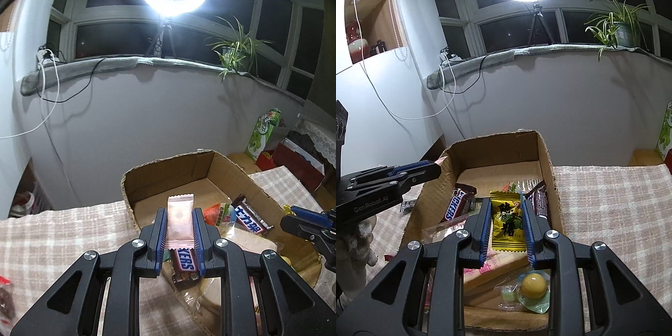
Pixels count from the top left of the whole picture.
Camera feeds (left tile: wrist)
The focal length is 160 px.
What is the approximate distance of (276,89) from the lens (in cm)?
62.7

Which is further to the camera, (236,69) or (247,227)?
(236,69)

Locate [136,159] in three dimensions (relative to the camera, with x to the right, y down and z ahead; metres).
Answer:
(-0.134, -0.036, 0.657)

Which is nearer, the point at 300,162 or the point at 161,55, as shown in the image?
the point at 161,55

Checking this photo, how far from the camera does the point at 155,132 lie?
0.609m

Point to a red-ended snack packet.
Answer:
(3, 297)

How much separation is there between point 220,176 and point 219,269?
0.685 ft

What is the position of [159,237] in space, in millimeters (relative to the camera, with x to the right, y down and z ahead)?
(-5, 40, 86)

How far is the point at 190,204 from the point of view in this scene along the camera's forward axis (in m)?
0.120

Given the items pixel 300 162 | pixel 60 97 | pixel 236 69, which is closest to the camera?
pixel 60 97

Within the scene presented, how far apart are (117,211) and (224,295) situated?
201 mm

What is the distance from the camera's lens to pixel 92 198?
2.334ft

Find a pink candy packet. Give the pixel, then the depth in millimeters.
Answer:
(180, 222), 109 millimeters

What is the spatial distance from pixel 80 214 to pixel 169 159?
0.518 ft

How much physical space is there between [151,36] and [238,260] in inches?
26.98

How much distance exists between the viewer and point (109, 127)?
21.04 inches

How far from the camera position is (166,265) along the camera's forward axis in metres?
0.163

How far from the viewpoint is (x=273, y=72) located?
132.4 cm

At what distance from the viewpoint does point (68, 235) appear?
174mm

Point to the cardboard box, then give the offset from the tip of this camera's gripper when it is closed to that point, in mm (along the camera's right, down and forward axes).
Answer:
(157,178), offset (-25, -23, 100)
